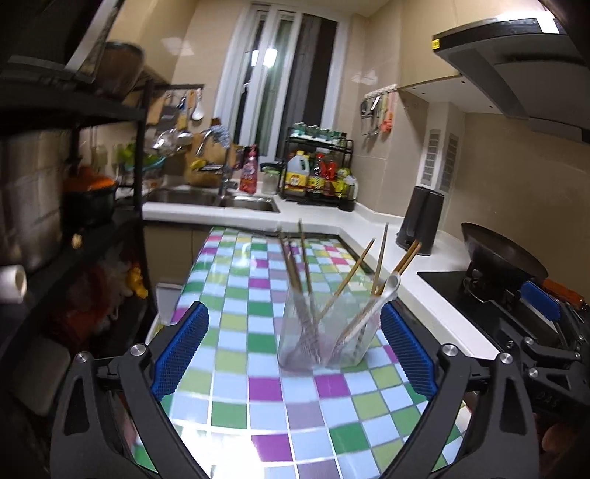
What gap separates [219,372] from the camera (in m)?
0.278

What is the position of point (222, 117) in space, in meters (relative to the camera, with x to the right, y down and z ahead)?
(-0.471, -0.790, 1.260)

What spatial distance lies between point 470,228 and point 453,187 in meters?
0.458

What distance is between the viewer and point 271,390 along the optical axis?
0.272 m

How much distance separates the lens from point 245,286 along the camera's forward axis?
50.9 cm

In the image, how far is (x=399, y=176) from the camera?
3.324 feet

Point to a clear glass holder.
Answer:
(324, 328)

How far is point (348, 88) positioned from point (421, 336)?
158.9 cm

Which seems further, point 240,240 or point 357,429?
point 240,240

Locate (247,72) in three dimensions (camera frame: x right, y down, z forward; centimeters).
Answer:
(-31.9, -110.8, 117.9)

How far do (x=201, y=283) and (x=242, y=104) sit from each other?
1265mm

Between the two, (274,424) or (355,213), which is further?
(355,213)

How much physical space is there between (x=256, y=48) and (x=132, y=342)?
176.2 centimetres

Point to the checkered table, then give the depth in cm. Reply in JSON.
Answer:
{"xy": [258, 398], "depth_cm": 25.5}

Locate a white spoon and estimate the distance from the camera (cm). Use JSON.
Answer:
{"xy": [383, 295], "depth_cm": 28.6}

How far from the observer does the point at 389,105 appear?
2.983 ft

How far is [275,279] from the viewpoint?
0.560m

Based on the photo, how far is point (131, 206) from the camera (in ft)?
2.407

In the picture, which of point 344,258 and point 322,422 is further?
point 344,258

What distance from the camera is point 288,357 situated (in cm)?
30.8
